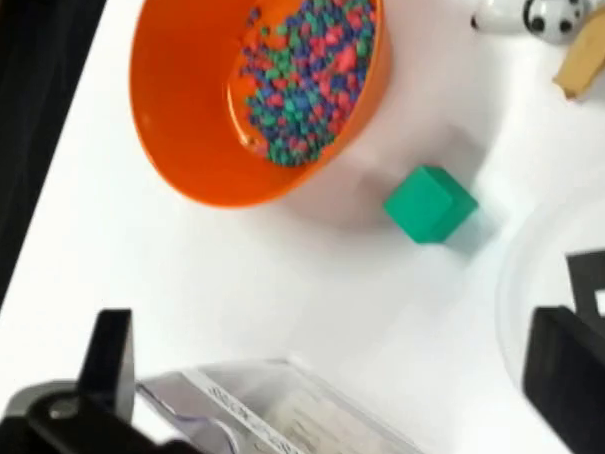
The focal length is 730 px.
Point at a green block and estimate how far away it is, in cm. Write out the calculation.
Location: (432, 203)
Opposite edges: (404, 230), (455, 180)
Apparent size = √((455 - 404)² + (230 - 180)²) = 71 px
Actual size ≈ 3.5 cm
Depth = focal length × actual size / apparent size = 730 × 3.5 / 71 = 36.0 cm
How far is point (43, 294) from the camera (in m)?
0.640
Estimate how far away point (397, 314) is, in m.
0.406
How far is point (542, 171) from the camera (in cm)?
35.5
